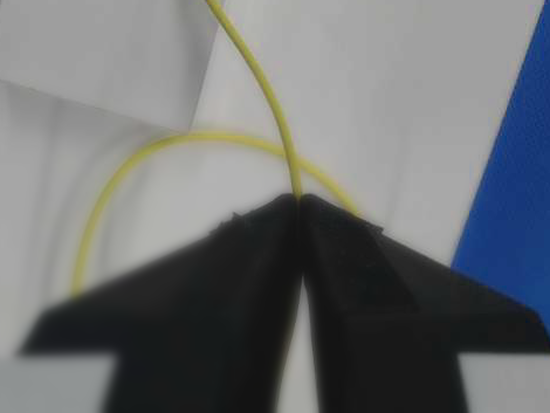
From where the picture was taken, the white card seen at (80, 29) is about 191 mm away.
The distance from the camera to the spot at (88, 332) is 75 mm.
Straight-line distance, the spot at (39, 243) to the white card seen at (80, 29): 69 mm.
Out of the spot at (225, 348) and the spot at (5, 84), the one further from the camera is the spot at (5, 84).
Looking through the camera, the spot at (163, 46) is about 193 mm away.
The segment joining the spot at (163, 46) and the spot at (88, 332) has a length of 130 mm.
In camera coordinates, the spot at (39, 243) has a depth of 225 mm.
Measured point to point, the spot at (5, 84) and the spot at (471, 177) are 142 mm apart.
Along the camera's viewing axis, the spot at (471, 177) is 232 mm out.
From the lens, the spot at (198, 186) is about 224 mm away.
